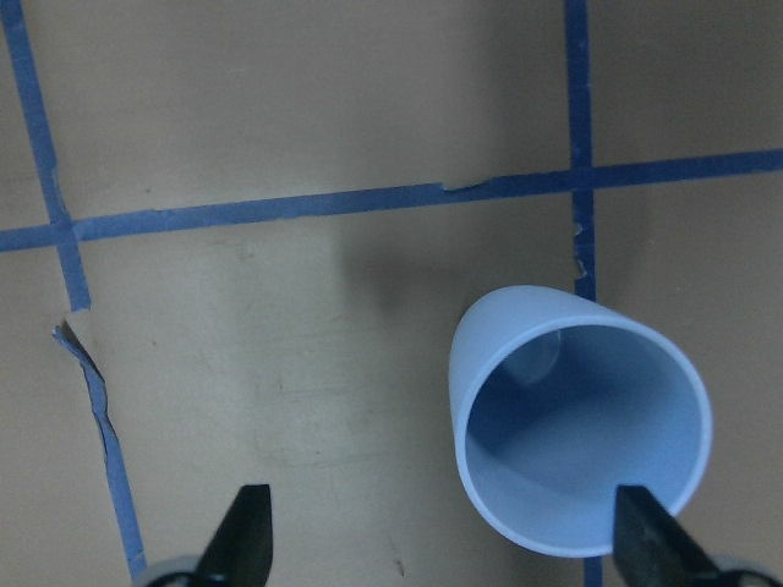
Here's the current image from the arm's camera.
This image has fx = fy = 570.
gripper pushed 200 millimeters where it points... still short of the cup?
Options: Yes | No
No
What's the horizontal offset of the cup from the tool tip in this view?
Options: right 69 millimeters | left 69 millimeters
right 69 millimeters
